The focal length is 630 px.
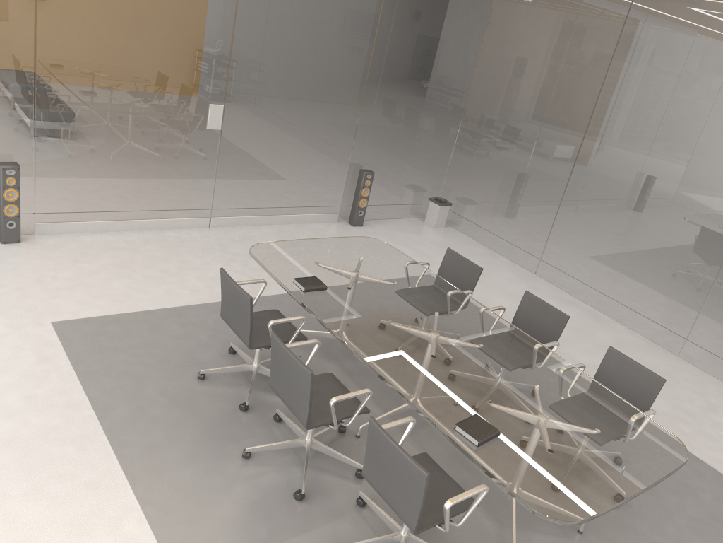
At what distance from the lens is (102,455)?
3.48 m

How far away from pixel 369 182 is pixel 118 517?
17.1ft

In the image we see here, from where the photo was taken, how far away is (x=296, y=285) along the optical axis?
14.0 ft

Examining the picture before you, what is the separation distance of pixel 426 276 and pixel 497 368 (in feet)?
4.17

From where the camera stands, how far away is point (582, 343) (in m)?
6.12

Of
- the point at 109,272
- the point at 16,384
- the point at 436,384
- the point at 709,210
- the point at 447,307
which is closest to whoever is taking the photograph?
the point at 436,384

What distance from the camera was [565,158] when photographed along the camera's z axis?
7.15m

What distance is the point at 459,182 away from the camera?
846 centimetres

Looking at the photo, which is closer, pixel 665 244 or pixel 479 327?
pixel 479 327

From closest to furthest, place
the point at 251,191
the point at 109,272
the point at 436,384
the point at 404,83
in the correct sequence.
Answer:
the point at 436,384 → the point at 109,272 → the point at 251,191 → the point at 404,83

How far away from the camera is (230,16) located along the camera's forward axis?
591 cm

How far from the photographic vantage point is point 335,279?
450cm

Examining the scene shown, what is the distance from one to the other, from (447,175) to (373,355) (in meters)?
5.41

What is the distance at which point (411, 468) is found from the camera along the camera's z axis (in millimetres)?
2772

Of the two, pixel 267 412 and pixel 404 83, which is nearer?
pixel 267 412

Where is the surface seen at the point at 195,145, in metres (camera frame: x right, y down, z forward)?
(-1.66, -1.26, 6.28)

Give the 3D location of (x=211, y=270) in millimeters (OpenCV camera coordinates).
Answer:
(-1402, -10, 5850)

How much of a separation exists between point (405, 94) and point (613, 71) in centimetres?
234

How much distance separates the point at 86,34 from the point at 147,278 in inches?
83.0

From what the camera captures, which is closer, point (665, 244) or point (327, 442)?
point (327, 442)

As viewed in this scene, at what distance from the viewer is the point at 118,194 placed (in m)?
6.03

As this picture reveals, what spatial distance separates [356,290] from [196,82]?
295cm

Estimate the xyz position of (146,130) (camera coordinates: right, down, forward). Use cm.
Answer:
(-203, -133, 592)
